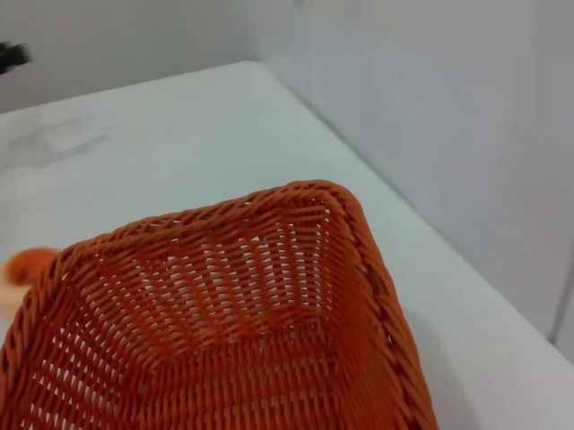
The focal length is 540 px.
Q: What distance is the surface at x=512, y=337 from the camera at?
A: 35.8 centimeters
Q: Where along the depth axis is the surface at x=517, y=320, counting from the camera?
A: 36.9 centimeters
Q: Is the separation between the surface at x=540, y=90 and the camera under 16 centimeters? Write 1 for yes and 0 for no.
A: 0
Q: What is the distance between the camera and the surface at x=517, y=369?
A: 33.9 centimeters
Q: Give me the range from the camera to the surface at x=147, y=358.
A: 34.8 centimeters
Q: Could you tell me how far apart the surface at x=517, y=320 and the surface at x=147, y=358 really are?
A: 24.5 centimeters
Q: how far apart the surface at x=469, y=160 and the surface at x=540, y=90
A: 8.6 centimeters
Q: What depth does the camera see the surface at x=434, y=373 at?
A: 34.2 centimeters
